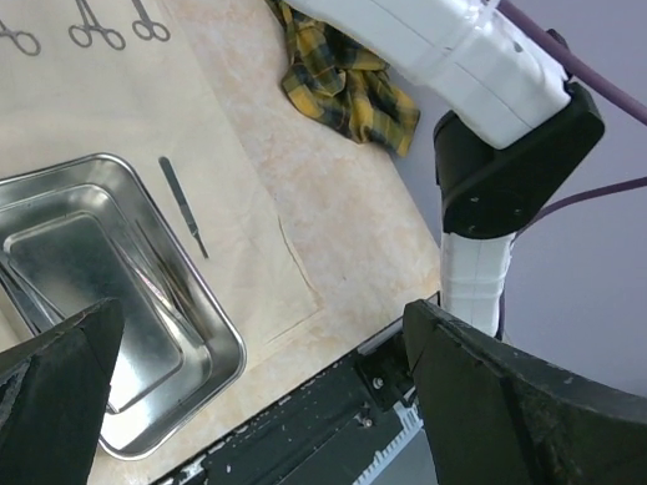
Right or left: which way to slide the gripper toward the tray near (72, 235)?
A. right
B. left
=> B. left
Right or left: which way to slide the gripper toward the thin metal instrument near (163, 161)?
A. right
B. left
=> B. left
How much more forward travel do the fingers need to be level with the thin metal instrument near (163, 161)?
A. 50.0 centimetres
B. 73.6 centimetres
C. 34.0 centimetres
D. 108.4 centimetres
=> C. 34.0 centimetres
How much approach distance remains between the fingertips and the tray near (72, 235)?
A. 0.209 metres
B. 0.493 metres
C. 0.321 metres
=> A. 0.209 metres
